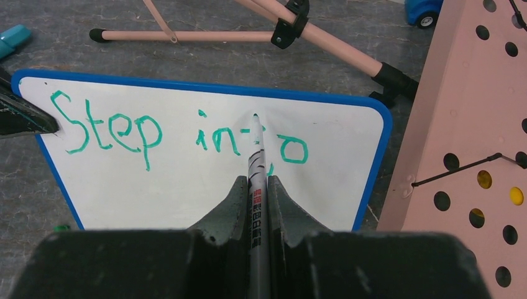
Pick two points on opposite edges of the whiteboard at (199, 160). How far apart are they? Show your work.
True size: about 29.5 cm
Edges: (41, 147), (375, 175)
Size in pixels = sqrt((375 - 41)^2 + (175 - 147)^2) = 335 px
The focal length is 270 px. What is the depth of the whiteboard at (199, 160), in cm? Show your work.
Depth = focal length * true size / size in pixels = 270 * 29.5 / 335 = 23.8 cm
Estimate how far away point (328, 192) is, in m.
0.229
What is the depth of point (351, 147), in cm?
20.3
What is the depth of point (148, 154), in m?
0.235
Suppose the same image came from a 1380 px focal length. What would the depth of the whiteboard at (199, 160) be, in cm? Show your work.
Depth = focal length * true size / size in pixels = 1380 * 29.5 / 335 = 121.5 cm
